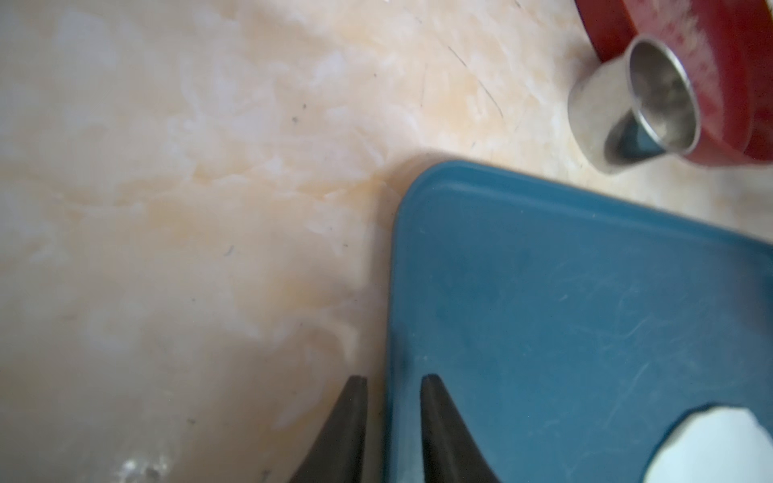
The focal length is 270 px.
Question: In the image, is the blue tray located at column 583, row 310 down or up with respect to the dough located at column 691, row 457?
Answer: up

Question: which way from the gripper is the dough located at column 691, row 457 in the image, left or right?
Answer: right

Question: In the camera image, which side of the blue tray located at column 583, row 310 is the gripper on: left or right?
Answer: left

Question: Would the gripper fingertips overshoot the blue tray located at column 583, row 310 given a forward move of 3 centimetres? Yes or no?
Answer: No

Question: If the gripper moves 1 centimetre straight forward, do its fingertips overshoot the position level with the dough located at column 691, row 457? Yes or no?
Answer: No

